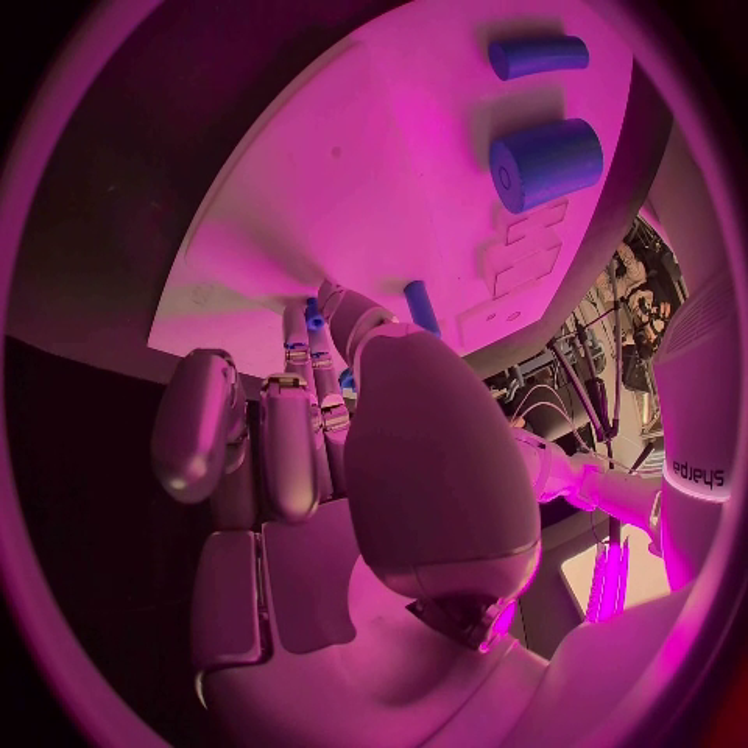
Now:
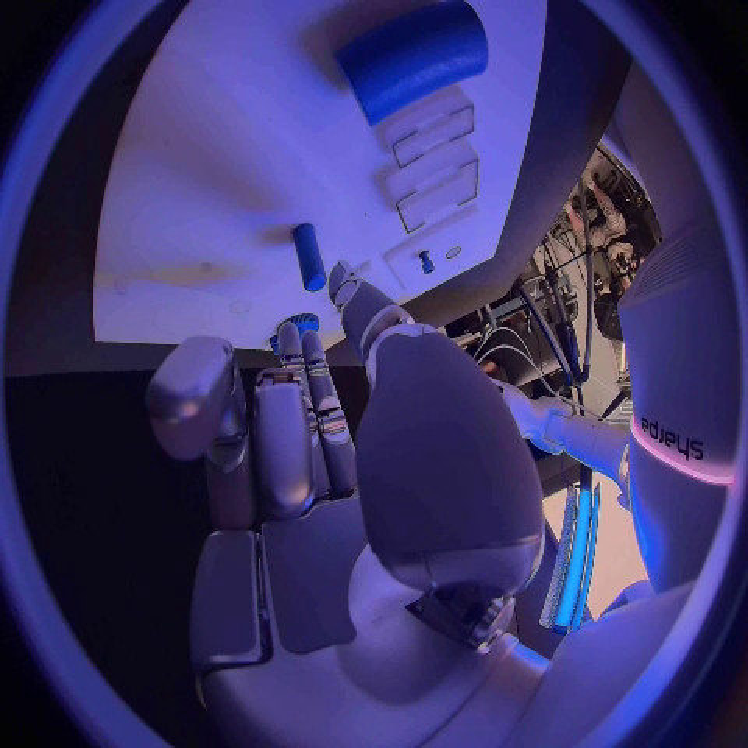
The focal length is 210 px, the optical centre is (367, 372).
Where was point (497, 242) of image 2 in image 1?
[546, 307]
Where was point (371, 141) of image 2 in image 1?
[486, 217]
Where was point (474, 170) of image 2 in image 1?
[556, 253]
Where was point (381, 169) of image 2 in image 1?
[486, 242]
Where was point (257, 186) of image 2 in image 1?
[389, 233]
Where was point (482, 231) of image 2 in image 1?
[538, 298]
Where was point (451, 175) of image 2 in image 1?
[538, 255]
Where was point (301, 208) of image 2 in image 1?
[420, 265]
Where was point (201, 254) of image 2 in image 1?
[307, 284]
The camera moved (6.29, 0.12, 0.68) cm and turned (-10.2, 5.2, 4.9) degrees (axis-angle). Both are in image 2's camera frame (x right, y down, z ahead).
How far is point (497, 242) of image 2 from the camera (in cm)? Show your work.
Match in image 1: (546, 307)
Lens distortion: too large to triangulate
Depth ≈ 26.4 cm
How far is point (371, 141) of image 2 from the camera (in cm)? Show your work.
Match in image 1: (486, 217)
Lens distortion: too large to triangulate
Depth ≈ 9.8 cm
